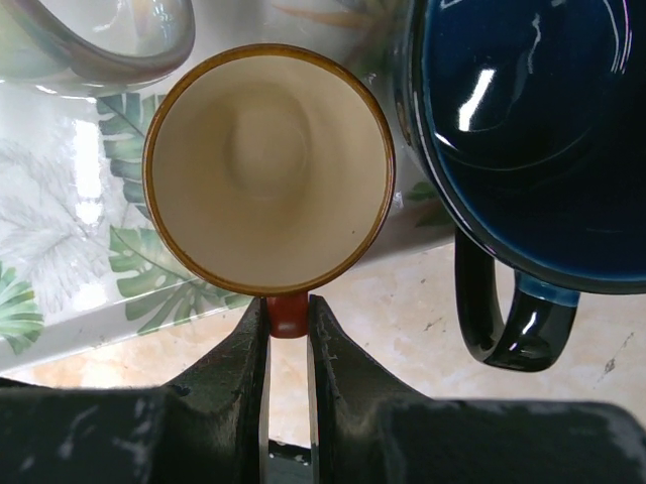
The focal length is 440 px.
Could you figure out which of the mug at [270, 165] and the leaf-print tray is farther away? The more distant is the leaf-print tray.
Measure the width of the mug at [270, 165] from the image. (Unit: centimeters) Somewhere near 6 cm.
